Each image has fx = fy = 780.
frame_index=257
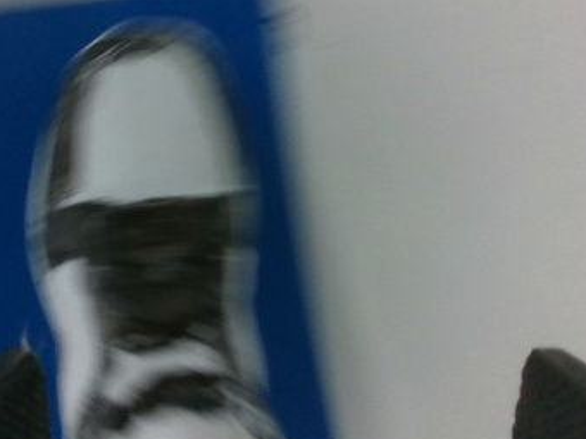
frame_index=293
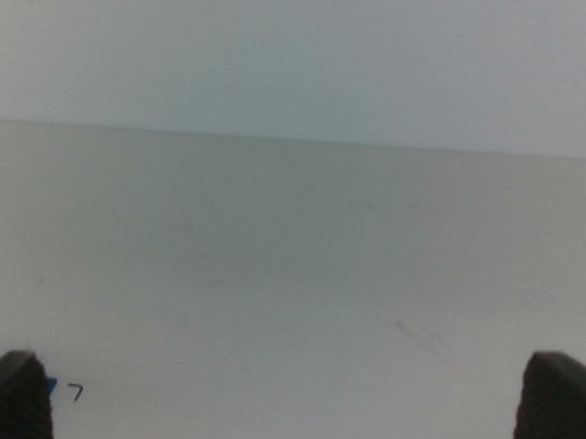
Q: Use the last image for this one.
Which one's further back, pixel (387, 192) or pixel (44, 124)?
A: pixel (44, 124)
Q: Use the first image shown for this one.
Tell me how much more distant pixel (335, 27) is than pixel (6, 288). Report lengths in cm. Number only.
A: 3.2
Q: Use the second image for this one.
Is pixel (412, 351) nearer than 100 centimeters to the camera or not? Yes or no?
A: yes
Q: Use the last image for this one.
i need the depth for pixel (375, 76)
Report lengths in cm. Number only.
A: 62.3
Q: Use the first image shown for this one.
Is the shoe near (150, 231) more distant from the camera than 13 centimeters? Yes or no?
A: yes
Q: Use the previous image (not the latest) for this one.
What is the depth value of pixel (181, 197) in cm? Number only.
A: 17.5
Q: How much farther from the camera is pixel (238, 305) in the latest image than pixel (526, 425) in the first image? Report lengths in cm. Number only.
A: 35.1
